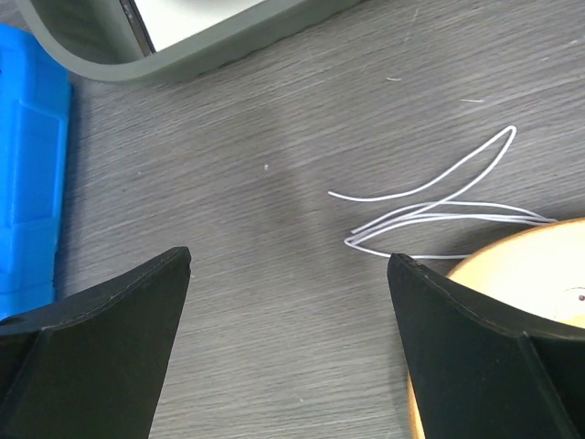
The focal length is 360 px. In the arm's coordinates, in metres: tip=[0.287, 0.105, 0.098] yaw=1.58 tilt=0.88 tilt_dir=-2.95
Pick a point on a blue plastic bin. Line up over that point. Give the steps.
Blue plastic bin: at (35, 87)
Going straight down, the gripper lands at: (317, 245)
Gap right in the picture ≈ -0.159 m
Gap up in the picture ≈ 0.093 m
Picture right, in the arm's axes = (cos(yaw), sin(yaw)) = (cos(1.58), sin(1.58)) = (-0.009, 1.000)
Picture up, in the arm's axes = (-sin(yaw), cos(yaw)) = (-1.000, -0.009)
Move = gap right × picture right + gap up × picture up = -0.159 × (-0.009, 1.000) + 0.093 × (-1.000, -0.009) = (-0.092, -0.160) m
Goal = tip + move = (0.287, 0.105) + (-0.092, -0.160) = (0.195, -0.055) m
Length of the move = √((-0.092)² + (-0.160)²) = 0.185 m
Lined up before the move (within 0.02 m)? 0.185 ≥ 0.02, so no
